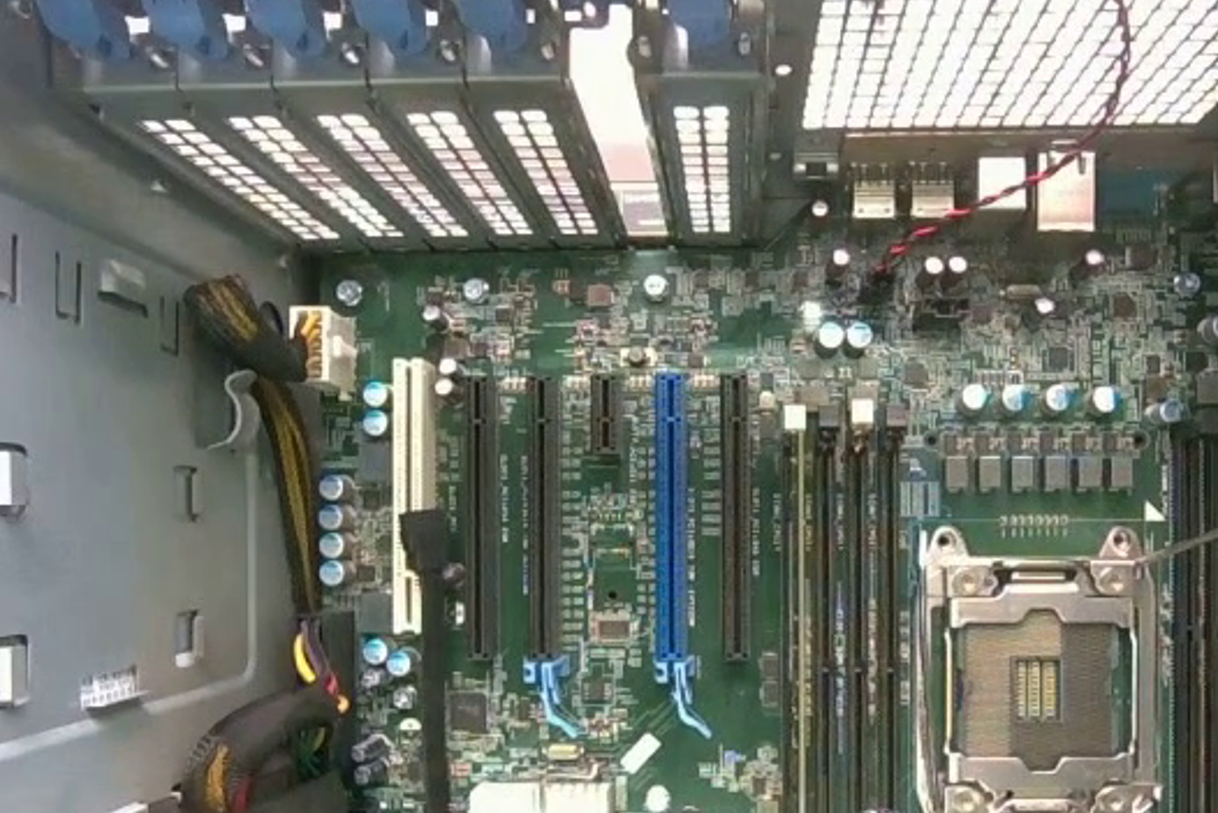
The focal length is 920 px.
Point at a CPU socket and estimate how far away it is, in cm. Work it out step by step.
Location: (1036, 689)
Endpoints: (915, 687), (1156, 687)
Size in pixels = 1156 - 915 = 241 px
Real size: about 7.7 cm
Depth = focal length * real size / size in pixels = 920 * 7.7 / 241 = 29.4 cm
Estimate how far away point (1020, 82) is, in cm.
23.0
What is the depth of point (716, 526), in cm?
29.4
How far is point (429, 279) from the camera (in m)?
0.297
